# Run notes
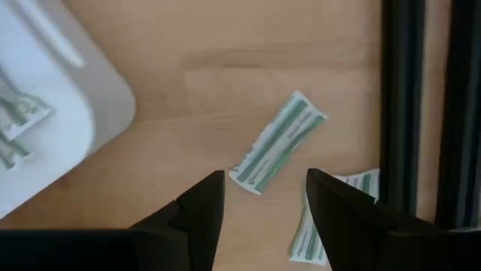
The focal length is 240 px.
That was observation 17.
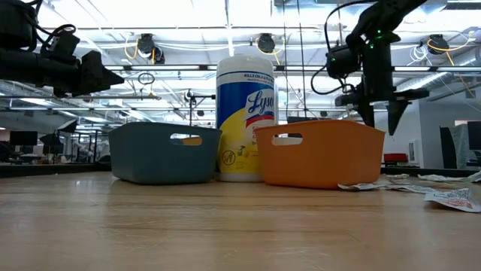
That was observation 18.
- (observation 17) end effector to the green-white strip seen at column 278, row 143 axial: 8.9 cm
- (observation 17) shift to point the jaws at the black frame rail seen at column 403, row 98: 11.2 cm right, 1.9 cm up
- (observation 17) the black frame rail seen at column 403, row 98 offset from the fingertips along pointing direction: 8.6 cm
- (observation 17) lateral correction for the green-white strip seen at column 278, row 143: 1.9 cm right
